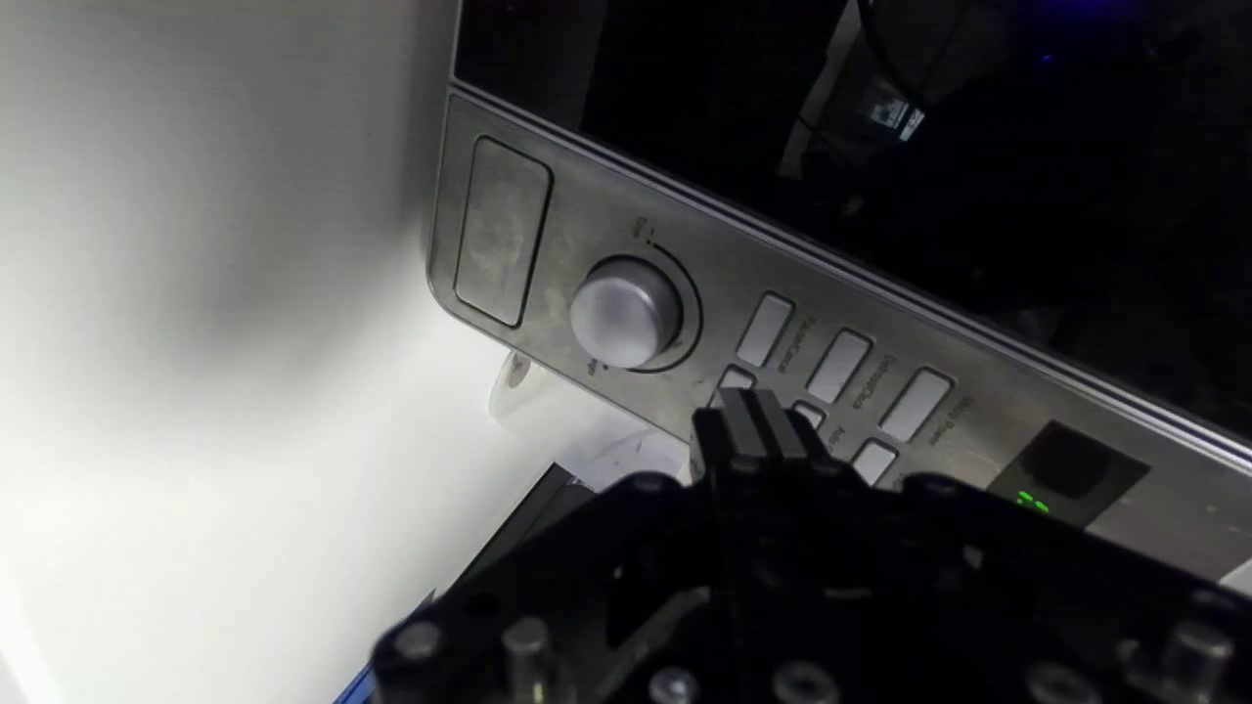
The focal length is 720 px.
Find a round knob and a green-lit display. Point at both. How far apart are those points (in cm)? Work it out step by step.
Round knob: at (624, 314), depth ~ 20.7 cm
Green-lit display: at (1068, 473), depth ~ 17.8 cm
Difference across the image ~ 11.8 cm
Depth difference = 20.7 - 17.8 = 2.9 cm
Total distance = sqrt(difference across the image**2 + depth difference**2) = sqrt(11.8**2 + 2.9**2) = 12.2 cm
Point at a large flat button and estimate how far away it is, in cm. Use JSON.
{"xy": [502, 234], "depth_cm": 22.6}
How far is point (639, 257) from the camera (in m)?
0.207
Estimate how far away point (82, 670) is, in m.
0.224
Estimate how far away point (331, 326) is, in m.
0.253
